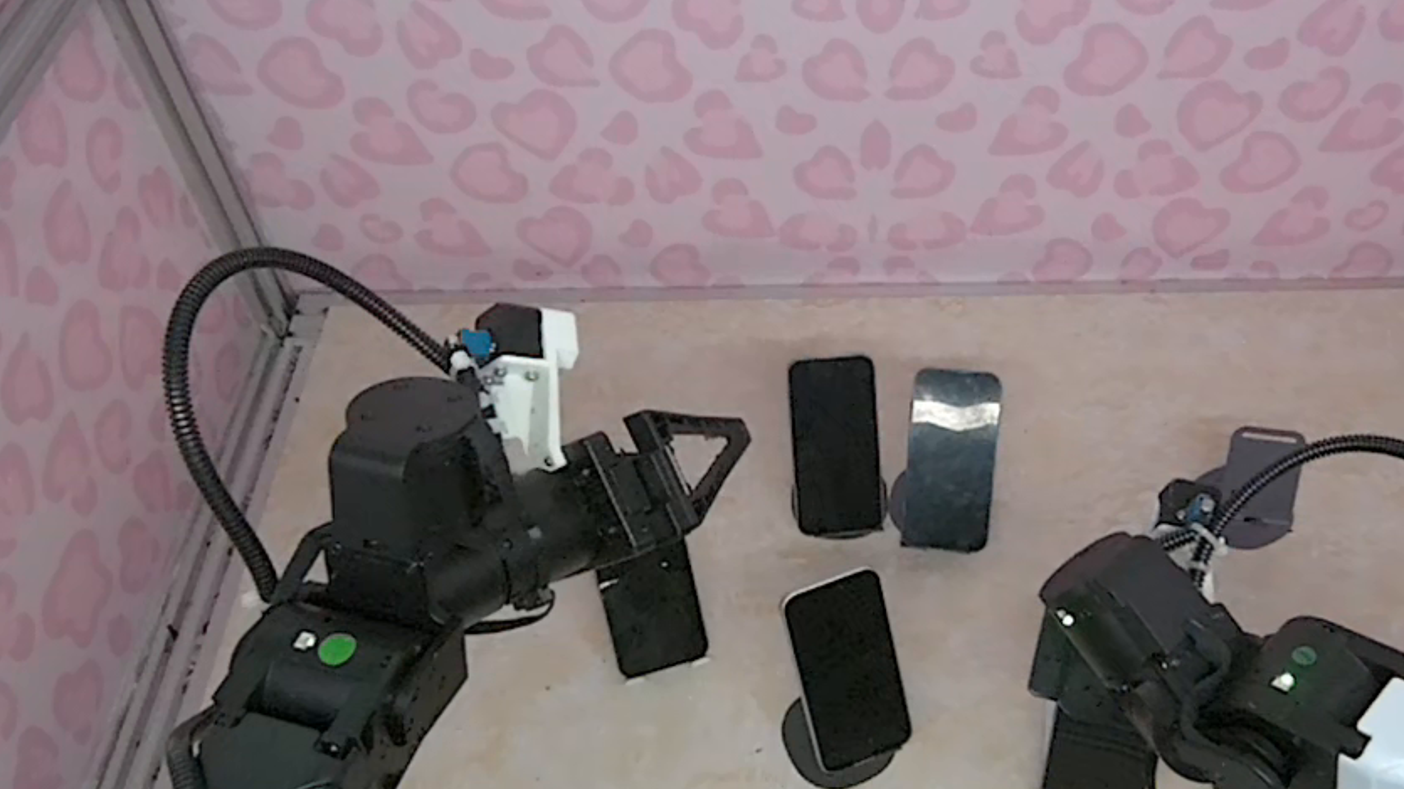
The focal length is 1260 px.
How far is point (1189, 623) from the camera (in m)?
0.614
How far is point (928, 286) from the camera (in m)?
1.259
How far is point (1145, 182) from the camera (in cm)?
117.3
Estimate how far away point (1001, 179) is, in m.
1.167
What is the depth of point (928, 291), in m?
1.251
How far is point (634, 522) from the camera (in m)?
0.629
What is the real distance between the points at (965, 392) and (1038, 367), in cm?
18.5
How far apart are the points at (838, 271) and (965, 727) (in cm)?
48.9
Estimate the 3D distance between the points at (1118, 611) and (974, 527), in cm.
40.5
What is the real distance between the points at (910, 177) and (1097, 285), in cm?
23.5
